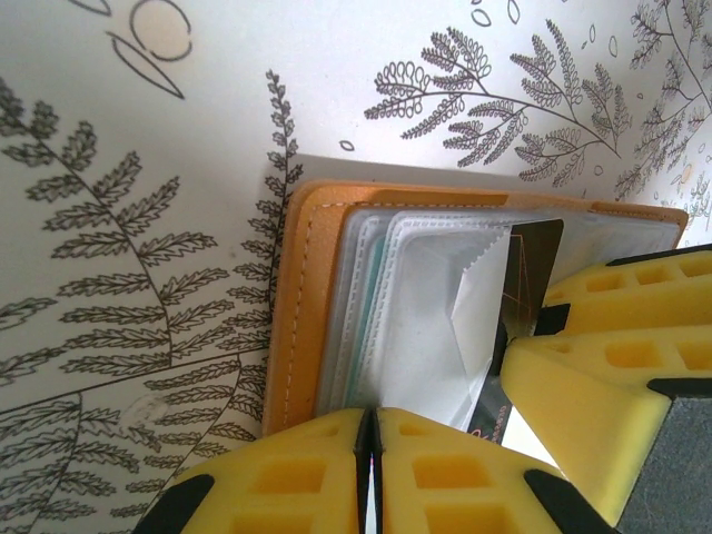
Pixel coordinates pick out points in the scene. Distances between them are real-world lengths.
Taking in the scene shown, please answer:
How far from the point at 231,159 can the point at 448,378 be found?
0.070 metres

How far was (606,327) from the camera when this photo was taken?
115mm

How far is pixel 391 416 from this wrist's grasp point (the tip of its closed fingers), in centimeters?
1.4

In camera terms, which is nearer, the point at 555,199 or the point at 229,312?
the point at 229,312

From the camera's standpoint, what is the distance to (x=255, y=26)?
0.200ft

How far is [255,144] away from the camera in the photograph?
67mm

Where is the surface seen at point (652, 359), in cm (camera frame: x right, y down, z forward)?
(6.2, 1.9, 9.0)

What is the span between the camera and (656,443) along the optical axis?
0.081 metres

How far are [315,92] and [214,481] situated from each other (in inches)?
2.40

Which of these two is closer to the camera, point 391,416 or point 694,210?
point 391,416

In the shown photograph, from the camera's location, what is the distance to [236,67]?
62mm

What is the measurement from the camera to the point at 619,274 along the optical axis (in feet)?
0.410

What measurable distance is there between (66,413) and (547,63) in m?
0.121

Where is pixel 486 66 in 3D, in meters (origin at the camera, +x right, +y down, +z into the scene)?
(0.027, -0.043, 0.092)

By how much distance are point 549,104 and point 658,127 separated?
3.01 inches

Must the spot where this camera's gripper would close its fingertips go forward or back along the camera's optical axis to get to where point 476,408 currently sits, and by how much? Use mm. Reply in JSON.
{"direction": "forward", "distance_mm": 23}

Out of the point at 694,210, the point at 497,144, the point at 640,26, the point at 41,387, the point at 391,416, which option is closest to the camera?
the point at 41,387

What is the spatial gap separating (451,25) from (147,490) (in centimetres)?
10.3

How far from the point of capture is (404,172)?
8.9 cm

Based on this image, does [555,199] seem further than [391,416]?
Yes

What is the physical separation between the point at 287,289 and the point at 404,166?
0.114 ft

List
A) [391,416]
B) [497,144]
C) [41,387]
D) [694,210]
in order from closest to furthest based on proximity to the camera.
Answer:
[41,387], [391,416], [497,144], [694,210]

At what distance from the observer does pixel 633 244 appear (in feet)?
0.472

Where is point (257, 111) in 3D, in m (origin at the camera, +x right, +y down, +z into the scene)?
(-0.016, -0.024, 0.066)

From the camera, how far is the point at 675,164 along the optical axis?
18.1cm

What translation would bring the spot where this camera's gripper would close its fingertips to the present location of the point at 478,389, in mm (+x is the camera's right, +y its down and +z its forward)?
(30, -2, 20)

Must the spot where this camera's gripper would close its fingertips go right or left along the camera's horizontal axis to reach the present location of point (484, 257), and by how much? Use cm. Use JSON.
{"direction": "right", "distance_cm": 2.6}
